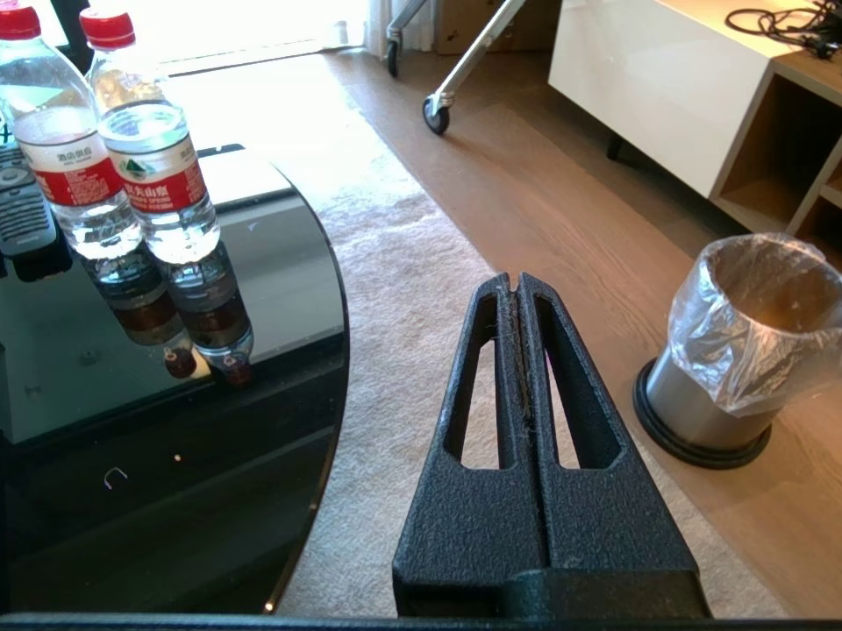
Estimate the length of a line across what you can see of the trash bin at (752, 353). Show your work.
Physical span ~ 36.6 cm
Endpoints: (658, 446), (837, 271)
Apparent span = sqrt((837 - 658)**2 + (446 - 271)**2) = 250 px
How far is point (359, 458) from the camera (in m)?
0.886
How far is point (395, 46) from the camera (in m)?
1.824
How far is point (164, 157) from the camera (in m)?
0.427
